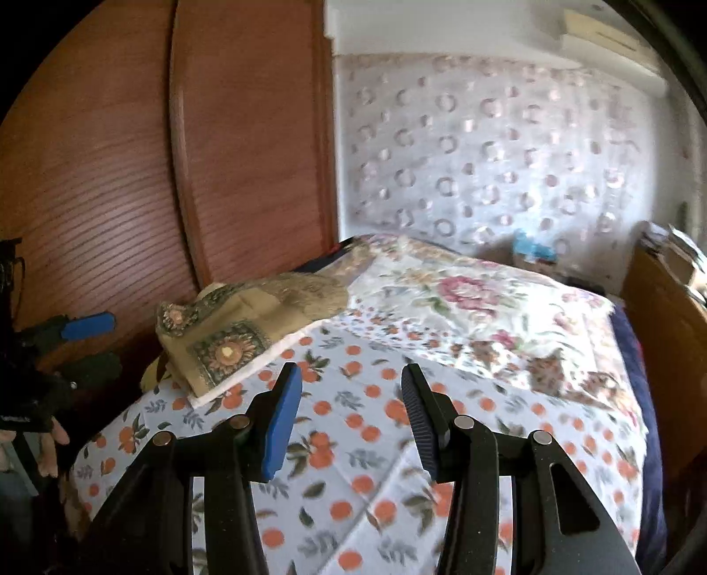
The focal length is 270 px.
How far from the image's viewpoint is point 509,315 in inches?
33.80

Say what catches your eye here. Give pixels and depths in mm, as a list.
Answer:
- floral quilt [464, 301]: 938 mm
- folded cloth [247, 327]: 342 mm
- sheet [353, 464]: 217 mm
- wooden wardrobe [242, 155]: 760 mm

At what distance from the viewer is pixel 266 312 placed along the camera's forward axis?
1.183 feet

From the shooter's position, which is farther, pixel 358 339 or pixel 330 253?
pixel 330 253

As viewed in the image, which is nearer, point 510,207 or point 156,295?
point 156,295

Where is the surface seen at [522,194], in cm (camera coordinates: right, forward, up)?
(114.4, 147.8, 72.6)

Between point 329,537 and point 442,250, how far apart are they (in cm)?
132.3

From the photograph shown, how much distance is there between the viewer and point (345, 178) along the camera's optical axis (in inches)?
80.97

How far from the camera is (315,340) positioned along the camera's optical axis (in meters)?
0.364

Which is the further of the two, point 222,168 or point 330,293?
point 222,168

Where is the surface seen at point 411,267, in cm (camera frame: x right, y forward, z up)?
(25.8, 116.3, 15.5)

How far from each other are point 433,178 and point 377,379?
1.814 meters

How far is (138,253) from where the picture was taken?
578 millimetres

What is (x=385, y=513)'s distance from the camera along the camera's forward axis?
174 mm

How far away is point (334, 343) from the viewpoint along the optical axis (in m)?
0.360

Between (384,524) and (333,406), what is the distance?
0.136 m

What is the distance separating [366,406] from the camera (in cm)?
27.4

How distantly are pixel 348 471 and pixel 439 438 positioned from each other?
17.7 cm
